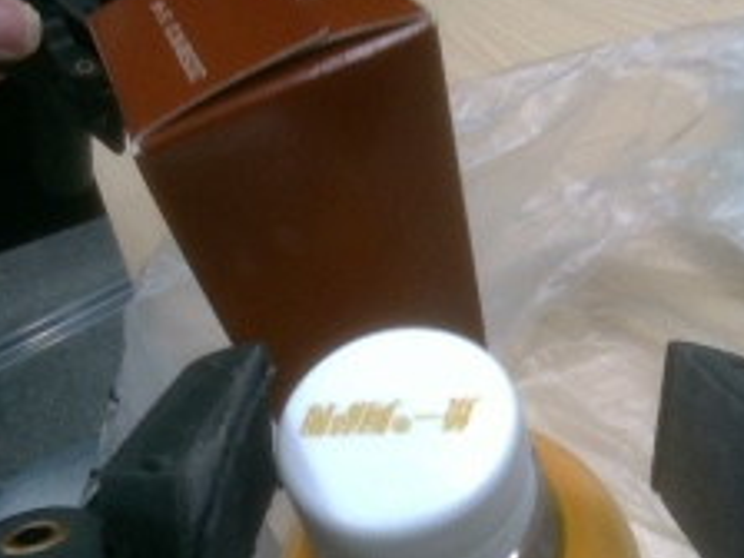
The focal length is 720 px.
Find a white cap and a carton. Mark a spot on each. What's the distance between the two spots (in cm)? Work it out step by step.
White cap: at (410, 476), depth ~ 8.1 cm
Carton: at (270, 54), depth ~ 10.3 cm
Gap across the image ~ 5.9 cm
Depth gap = 10.3 - 8.1 = 2.2 cm
Distance = sqrt(gap across the image**2 + depth gap**2) = sqrt(5.9**2 + 2.2**2) = 6.3 cm
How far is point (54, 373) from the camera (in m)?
1.308
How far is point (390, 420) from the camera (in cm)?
8.5
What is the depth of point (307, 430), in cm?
7.3
